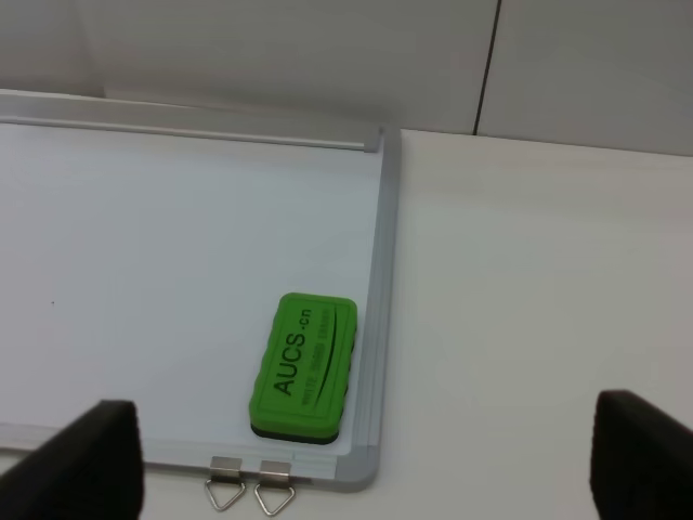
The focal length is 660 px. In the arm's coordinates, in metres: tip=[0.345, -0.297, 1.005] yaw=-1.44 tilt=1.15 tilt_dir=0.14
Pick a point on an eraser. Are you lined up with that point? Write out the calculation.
Eraser: at (304, 366)
Spot straight below the gripper: below the image
Gap right in the image ≈ -0.024 m
Gap up in the image ≈ 0.194 m
Image right, in the arm's axes = (cos(yaw), sin(yaw)) = (cos(-1.44), sin(-1.44)) = (0.130, -0.991)
Image up, in the arm's axes = (-sin(yaw), cos(yaw)) = (0.991, 0.130)
Move = gap right × image right + gap up × image up = -0.024 × (0.130, -0.991) + 0.194 × (0.991, 0.130) = (0.189, 0.049) m
Goal = tip + move = (0.345, -0.297) + (0.189, 0.049) = (0.534, -0.248) m
Distance to move = √(0.189² + 0.049²) = 0.195 m
Lined up (within 0.02 m)? 0.195 ≥ 0.02, so no
